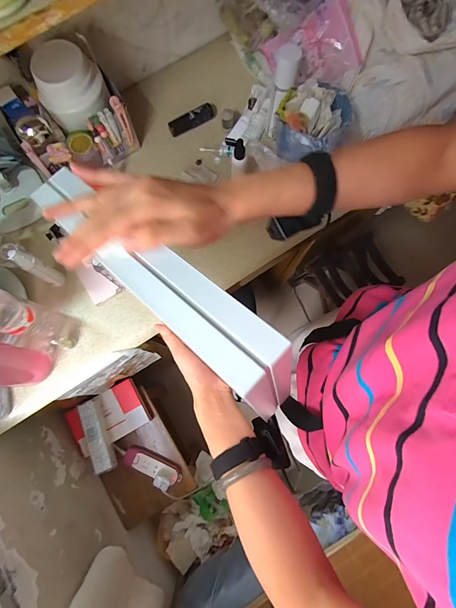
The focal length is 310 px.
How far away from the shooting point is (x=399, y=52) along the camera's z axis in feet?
1.866

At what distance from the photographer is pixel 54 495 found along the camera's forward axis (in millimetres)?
690

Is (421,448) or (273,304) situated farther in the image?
(273,304)

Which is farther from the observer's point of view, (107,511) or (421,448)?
(107,511)

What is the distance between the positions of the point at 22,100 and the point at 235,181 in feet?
1.872

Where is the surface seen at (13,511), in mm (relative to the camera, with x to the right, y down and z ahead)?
(-412, 397, 571)

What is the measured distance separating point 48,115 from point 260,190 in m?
0.539

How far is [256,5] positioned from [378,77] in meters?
0.291

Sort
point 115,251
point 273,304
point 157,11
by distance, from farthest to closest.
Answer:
1. point 273,304
2. point 157,11
3. point 115,251

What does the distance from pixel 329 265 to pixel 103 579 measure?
3.632 feet

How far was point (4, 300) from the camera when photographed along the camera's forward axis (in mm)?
473

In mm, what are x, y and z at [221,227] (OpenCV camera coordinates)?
(-7, -73, 303)

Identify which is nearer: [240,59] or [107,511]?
[240,59]

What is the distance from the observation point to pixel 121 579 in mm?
648

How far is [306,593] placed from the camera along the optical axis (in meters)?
0.288

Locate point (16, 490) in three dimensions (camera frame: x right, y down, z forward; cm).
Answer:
(-43.0, 37.9, 60.8)

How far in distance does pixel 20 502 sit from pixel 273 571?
22.17 inches

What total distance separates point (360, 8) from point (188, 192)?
58.4cm

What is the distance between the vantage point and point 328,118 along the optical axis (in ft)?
1.920

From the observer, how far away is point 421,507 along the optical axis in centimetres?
18.8

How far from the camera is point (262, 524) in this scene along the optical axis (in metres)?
0.332

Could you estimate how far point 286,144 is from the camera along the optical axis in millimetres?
601

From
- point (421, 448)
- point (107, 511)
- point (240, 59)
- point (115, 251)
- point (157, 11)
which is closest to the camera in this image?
point (421, 448)
